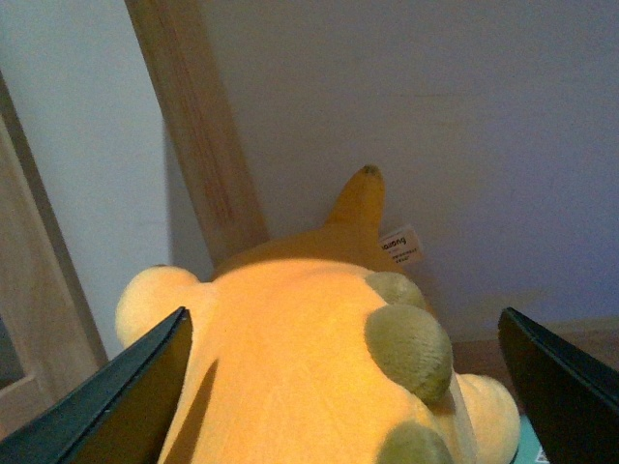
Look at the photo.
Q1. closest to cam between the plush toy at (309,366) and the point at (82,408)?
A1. point at (82,408)

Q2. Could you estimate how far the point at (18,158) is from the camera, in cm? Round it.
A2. 49

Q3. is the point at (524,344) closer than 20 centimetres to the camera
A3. Yes

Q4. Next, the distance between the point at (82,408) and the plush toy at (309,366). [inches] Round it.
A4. 2

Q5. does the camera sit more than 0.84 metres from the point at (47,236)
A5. No

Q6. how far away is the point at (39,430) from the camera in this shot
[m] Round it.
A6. 0.06

